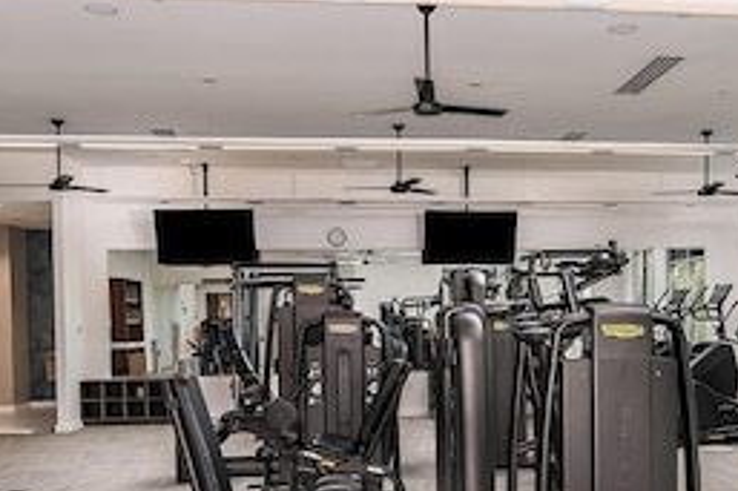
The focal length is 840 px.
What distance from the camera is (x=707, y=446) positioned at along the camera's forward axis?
818 cm

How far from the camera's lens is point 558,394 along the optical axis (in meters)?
3.77

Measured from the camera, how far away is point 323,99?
8713mm

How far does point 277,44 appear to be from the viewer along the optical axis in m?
6.88

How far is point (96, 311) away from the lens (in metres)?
11.6

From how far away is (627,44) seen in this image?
21.8 feet

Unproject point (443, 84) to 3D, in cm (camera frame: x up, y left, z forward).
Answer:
(150, -75, 809)

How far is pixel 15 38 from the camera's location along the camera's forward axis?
684 centimetres

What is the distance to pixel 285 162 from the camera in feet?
38.7

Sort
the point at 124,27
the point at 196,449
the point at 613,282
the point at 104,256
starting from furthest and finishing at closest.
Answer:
the point at 613,282, the point at 104,256, the point at 124,27, the point at 196,449

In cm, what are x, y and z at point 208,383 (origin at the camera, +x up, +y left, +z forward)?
(-207, 231, 1261)

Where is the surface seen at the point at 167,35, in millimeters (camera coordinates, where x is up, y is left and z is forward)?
(1555, 1476, 6705)

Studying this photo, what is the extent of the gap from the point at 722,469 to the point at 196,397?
5.42m

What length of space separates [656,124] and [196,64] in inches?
209

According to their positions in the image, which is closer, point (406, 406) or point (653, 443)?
point (653, 443)

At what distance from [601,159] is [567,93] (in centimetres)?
373

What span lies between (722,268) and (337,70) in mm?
8025

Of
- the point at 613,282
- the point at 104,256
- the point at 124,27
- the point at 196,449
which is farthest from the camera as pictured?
the point at 613,282

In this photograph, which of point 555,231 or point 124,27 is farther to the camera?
point 555,231

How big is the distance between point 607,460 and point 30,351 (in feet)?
40.0

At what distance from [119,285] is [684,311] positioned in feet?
24.9

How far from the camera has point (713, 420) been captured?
857 centimetres

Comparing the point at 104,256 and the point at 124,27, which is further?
the point at 104,256
